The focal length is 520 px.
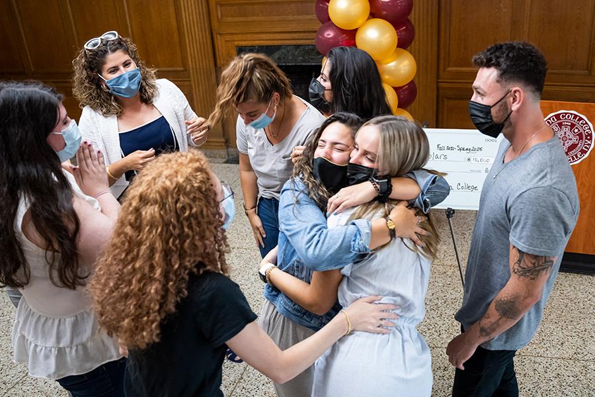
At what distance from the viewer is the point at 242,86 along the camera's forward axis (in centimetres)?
203

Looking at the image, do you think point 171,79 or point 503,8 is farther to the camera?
point 171,79

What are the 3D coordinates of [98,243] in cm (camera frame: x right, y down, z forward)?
(-58, 13, 152)

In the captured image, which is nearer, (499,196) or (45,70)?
(499,196)

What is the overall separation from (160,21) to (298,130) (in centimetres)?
379

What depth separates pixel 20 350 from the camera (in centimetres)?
173

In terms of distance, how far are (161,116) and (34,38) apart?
4.34m

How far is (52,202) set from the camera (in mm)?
1449

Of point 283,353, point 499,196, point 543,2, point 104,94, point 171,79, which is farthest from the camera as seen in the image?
point 171,79

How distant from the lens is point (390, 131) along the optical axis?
147cm

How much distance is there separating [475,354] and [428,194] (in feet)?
2.21

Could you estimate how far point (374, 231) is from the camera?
4.51ft

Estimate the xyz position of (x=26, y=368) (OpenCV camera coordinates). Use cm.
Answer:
(-148, 93, 283)

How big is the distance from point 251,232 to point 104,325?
2.87 m

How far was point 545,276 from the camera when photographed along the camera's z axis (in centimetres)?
152

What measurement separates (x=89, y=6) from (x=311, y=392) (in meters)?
5.17

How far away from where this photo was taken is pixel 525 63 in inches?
62.1

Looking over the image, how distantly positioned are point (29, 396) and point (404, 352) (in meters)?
2.14

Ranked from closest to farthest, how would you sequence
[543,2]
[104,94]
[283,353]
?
1. [283,353]
2. [104,94]
3. [543,2]

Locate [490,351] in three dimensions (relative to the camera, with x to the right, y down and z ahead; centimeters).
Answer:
(66, 52, 177)

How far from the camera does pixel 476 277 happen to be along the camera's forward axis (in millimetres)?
1753

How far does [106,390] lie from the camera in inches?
69.7

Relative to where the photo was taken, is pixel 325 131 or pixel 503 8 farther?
pixel 503 8
